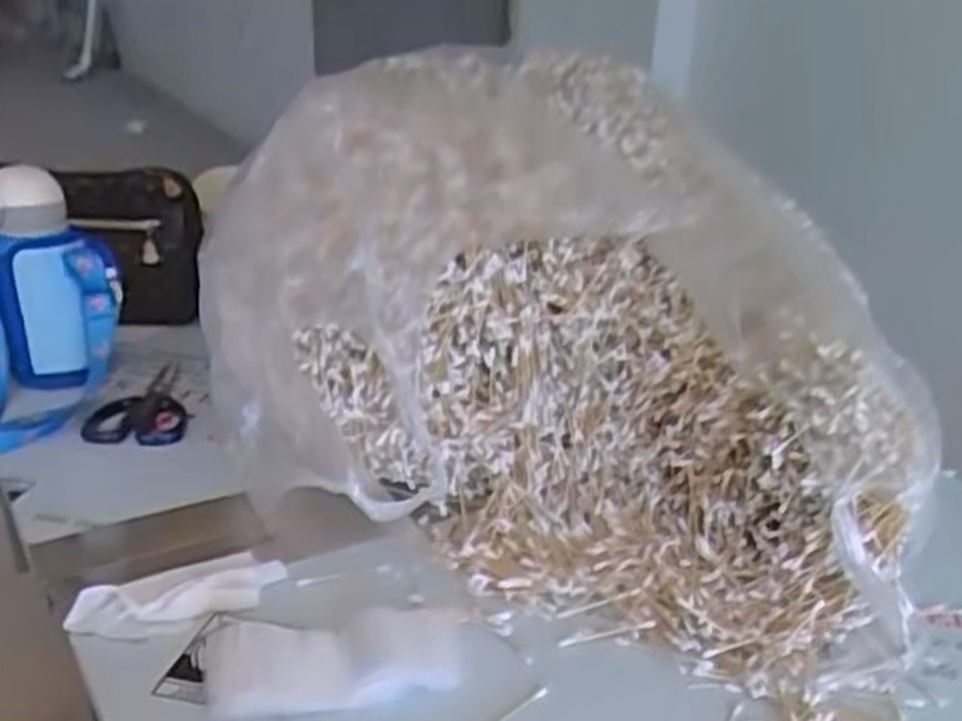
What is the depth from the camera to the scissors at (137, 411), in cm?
98.0
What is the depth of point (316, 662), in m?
0.646
